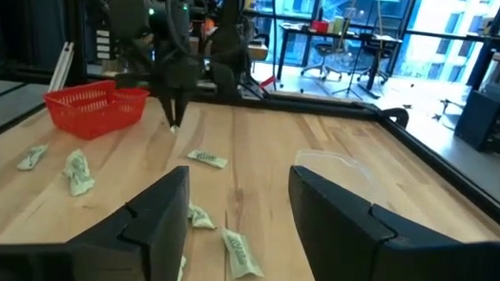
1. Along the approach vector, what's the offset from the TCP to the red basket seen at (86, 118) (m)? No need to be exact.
0.36 m
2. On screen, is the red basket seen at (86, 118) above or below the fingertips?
above
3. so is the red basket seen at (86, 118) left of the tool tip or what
yes
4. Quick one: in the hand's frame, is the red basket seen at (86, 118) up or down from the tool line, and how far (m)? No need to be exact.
down: 0.09 m
